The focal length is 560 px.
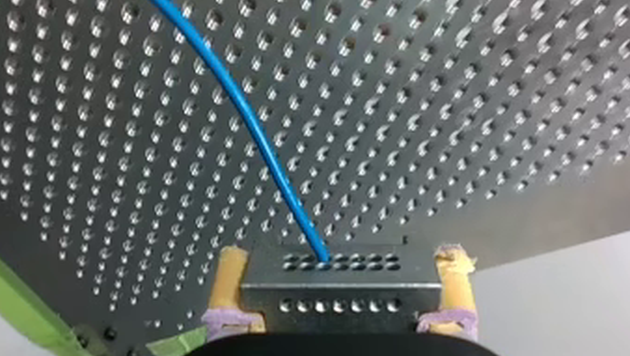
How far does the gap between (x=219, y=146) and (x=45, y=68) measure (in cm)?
10.5

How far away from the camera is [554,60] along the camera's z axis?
308 mm

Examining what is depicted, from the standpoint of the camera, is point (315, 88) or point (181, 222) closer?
point (315, 88)

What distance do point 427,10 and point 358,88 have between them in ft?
0.189

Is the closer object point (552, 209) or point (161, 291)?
point (552, 209)

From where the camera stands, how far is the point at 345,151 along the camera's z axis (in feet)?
1.149

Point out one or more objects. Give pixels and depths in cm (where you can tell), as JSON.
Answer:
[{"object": "grey metal connector", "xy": [338, 286]}, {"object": "perforated table", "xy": [517, 88], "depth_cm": 32.4}, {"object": "blue cable", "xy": [235, 95]}]

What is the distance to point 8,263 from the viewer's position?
424 millimetres

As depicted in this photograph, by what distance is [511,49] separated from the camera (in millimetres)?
306

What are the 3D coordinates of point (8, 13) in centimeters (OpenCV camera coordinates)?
(-16.3, -8.7, 30.8)

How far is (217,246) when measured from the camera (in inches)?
15.95

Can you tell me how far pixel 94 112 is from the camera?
1.123ft

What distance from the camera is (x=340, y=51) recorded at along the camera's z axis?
1.022ft

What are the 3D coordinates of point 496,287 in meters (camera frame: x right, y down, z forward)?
(0.138, 0.084, 0.421)

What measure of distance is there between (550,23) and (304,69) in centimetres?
13.4

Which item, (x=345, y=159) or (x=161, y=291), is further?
(x=161, y=291)

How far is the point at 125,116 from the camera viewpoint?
0.343 meters
